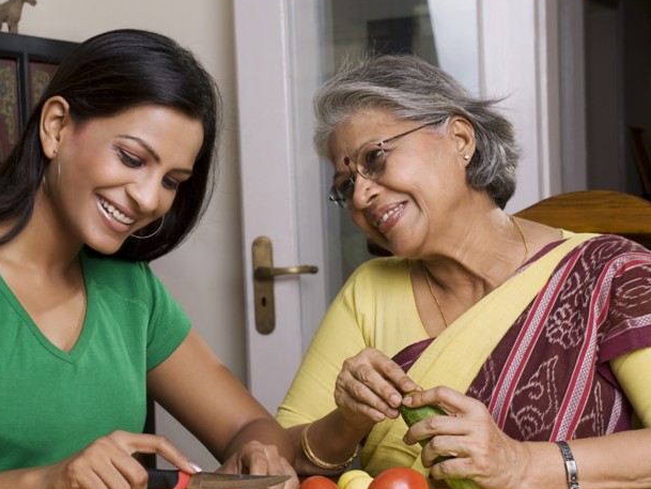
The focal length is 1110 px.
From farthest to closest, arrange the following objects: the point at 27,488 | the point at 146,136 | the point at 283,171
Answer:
the point at 283,171 > the point at 146,136 > the point at 27,488

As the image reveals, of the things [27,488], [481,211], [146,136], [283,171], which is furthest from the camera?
[283,171]

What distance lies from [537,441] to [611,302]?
253 millimetres

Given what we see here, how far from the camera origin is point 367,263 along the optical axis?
212cm

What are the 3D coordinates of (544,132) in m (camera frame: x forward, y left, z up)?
(2.92, -0.57, 0.29)

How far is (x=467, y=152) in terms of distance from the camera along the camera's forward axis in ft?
6.44

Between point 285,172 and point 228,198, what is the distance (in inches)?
13.2

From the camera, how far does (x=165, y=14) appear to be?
346 cm

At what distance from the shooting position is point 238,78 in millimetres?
3156

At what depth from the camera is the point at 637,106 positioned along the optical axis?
744 cm

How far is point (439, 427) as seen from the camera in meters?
1.49

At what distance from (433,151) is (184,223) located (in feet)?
1.50

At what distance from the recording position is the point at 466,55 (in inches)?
118

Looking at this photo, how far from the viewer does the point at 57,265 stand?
1.79 metres

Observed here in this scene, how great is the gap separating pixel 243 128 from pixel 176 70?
4.73 ft

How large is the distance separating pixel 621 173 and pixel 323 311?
13.8ft

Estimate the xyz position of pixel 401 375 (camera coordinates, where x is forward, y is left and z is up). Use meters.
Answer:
(1.57, -0.11, -0.18)

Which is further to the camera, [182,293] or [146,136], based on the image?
[182,293]

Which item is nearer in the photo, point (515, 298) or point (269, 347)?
point (515, 298)

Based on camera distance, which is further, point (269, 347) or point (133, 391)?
point (269, 347)

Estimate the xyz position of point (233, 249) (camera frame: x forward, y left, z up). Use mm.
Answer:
(3418, 284, -16)

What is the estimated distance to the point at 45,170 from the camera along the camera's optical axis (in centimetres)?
177

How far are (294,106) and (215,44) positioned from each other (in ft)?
1.36
